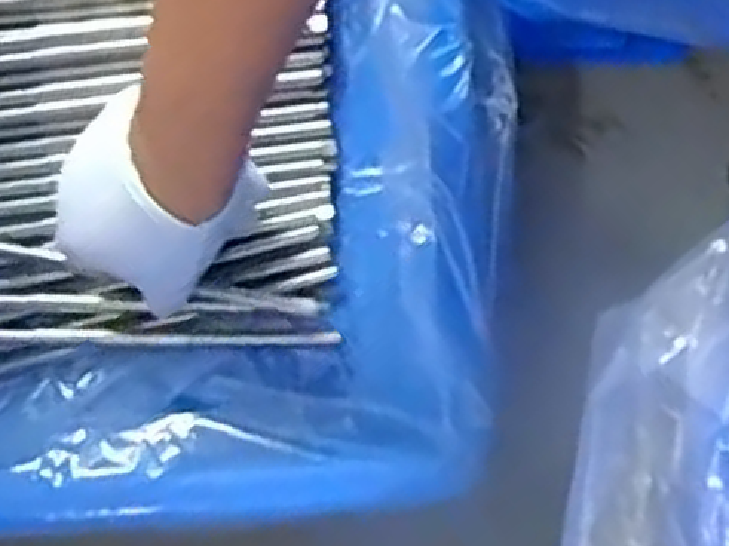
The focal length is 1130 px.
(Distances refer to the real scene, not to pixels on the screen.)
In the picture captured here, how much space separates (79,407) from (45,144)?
5.34 inches

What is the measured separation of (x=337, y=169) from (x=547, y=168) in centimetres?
10.7

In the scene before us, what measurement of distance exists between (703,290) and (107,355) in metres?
0.37

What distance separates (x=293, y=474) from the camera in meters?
0.46

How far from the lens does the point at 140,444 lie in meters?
0.47

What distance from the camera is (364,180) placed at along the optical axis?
56.9cm

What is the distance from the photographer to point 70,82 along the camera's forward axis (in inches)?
23.27

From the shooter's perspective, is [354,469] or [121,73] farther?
[121,73]

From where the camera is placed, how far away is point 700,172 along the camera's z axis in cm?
56.8

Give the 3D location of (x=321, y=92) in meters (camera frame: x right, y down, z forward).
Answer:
(-0.021, -0.092, 0.571)

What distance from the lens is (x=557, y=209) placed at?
0.57 metres

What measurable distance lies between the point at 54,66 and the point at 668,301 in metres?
0.41

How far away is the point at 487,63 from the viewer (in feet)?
1.56

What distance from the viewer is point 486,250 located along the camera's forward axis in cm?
46.7

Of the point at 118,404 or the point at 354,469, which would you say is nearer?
the point at 354,469

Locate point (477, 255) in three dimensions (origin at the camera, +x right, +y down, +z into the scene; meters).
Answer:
(0.047, -0.007, 0.467)

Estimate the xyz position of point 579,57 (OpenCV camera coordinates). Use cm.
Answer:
(11.0, -11.0, 55.7)

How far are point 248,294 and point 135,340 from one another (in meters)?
0.06

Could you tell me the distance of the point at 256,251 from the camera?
0.57 metres

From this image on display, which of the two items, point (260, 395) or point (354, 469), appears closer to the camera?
point (354, 469)

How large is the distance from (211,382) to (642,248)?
0.22 m
